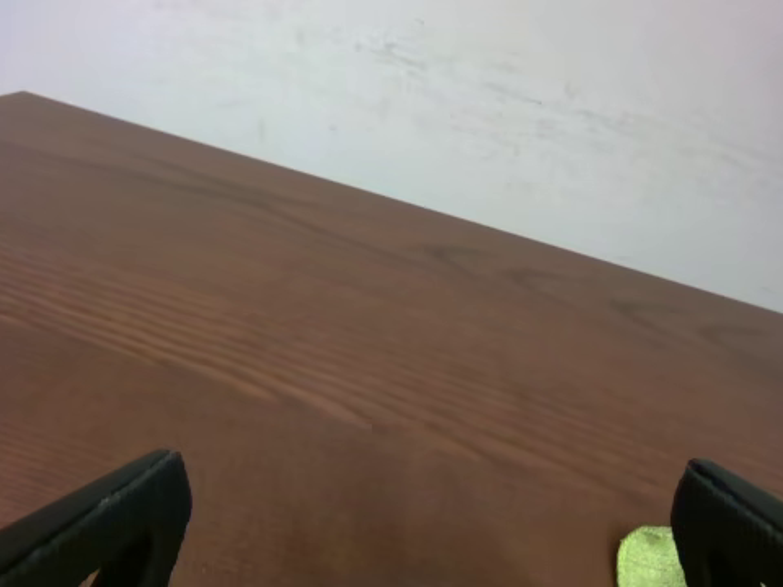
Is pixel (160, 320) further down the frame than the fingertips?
No
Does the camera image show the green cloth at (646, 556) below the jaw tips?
Yes
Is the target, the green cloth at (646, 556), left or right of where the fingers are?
Right
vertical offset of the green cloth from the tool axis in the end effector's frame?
188 mm down
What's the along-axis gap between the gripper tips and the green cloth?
About 128 mm
